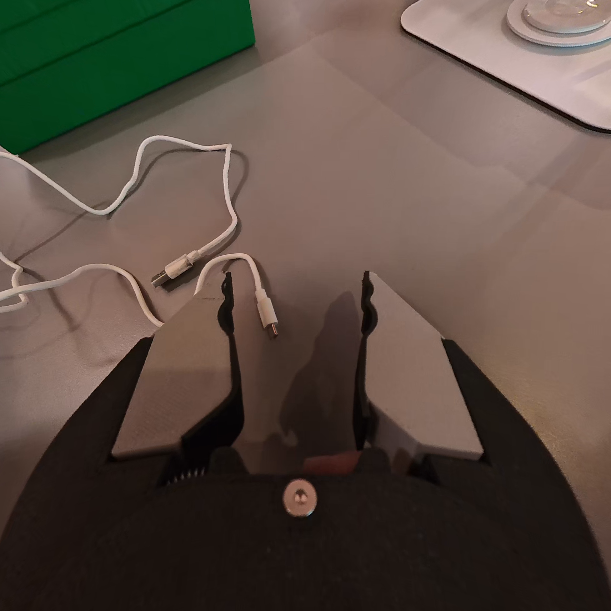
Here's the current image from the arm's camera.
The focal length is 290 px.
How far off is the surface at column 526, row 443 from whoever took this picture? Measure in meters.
roughly 0.065 m
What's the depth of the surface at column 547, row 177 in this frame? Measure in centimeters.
roughly 18.7 cm
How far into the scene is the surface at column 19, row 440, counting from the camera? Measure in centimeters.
roughly 16.5 cm
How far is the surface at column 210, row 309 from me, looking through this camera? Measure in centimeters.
roughly 10.3 cm
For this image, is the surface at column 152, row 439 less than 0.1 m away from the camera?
yes
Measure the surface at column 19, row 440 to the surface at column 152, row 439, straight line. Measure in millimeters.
roughly 176 mm
